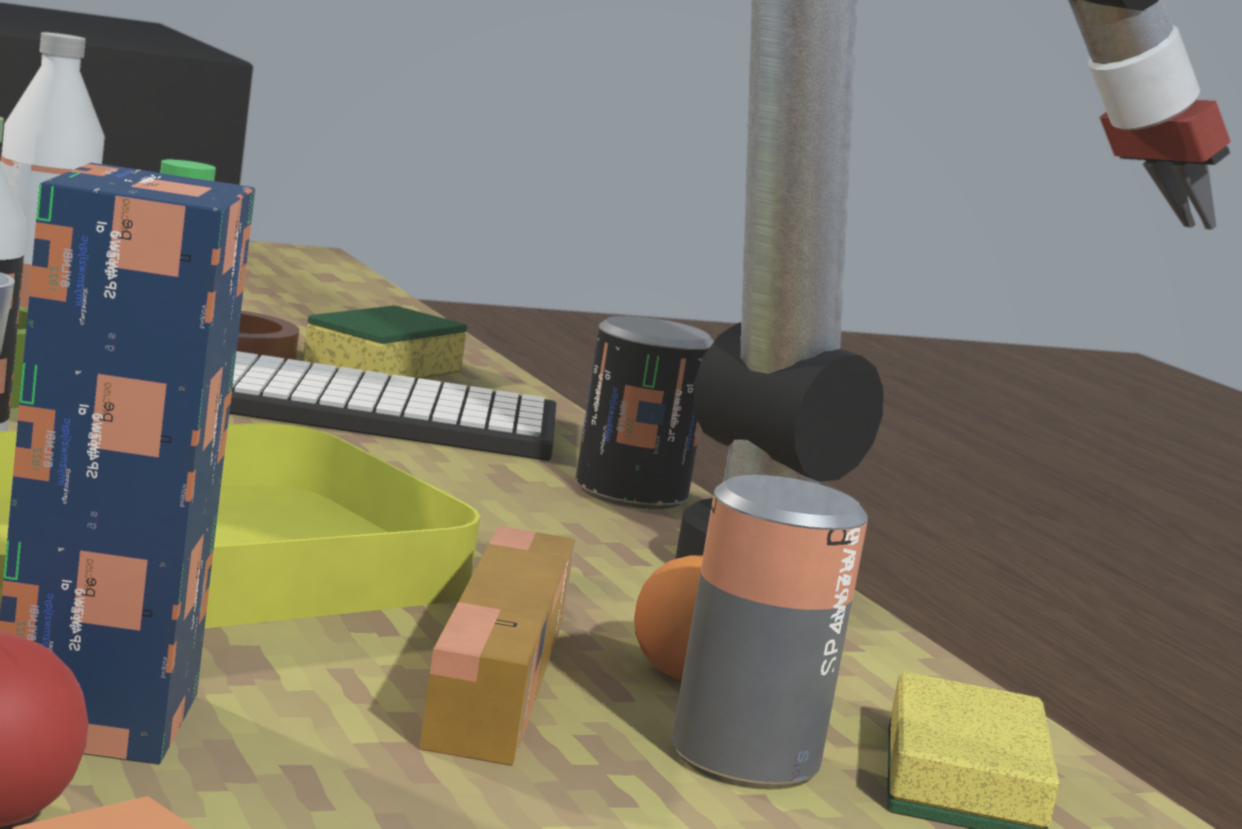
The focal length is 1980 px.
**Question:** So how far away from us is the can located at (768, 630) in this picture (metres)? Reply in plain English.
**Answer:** The range from the camera to the can located at (768, 630) is 0.82m.

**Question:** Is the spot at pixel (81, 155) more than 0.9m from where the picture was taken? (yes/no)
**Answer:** Yes.

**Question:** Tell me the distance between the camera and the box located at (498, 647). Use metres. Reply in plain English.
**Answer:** The box located at (498, 647) sits 0.83m from the camera.

